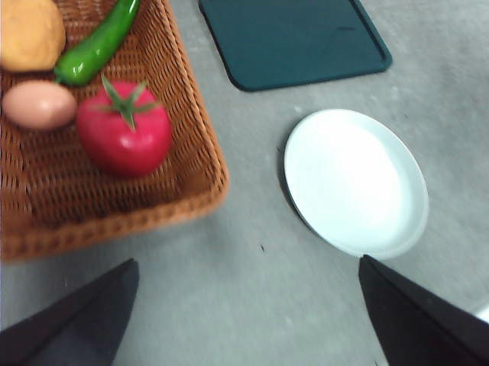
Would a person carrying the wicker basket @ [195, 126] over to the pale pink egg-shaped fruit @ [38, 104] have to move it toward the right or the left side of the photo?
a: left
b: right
a
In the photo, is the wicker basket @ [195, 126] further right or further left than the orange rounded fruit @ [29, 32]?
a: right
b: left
a
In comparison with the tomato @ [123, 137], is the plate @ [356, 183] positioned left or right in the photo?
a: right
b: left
a
